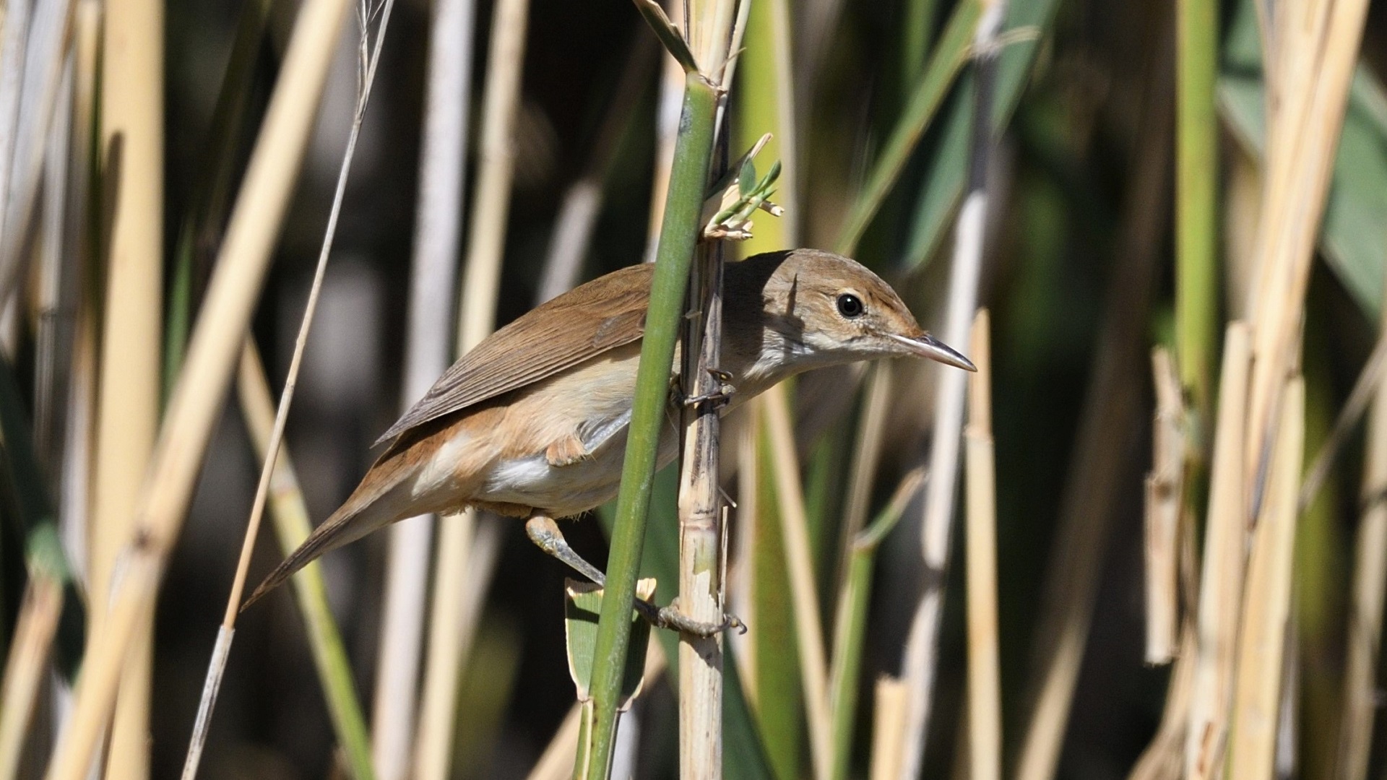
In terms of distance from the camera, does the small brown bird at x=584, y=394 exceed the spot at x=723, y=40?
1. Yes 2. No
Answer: 1
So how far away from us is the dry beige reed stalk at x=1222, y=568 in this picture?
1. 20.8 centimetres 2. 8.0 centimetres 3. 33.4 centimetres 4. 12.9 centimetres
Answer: 3
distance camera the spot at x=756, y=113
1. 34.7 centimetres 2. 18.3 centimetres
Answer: 1
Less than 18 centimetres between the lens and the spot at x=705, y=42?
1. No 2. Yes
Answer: 1
